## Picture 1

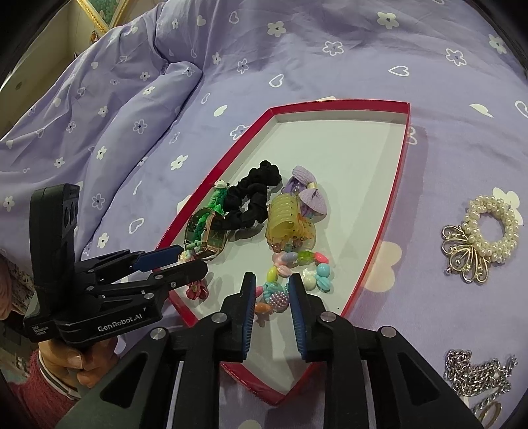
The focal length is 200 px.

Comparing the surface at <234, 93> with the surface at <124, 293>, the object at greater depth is the surface at <234, 93>.
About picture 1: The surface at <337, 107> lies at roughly 0.22 m from the camera.
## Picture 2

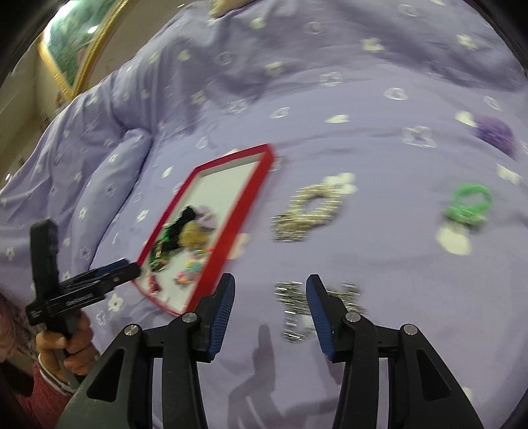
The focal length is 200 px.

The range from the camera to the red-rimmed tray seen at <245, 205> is 0.27 m.
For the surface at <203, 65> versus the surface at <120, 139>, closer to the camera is the surface at <203, 65>.
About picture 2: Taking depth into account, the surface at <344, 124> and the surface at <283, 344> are 0.32 m apart.
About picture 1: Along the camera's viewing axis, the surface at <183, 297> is 0.19 m out.
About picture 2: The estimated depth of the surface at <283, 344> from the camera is 0.15 m.
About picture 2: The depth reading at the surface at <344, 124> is 0.28 m.
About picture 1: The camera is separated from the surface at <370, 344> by 0.06 m.
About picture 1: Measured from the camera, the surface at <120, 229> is 0.33 m away.
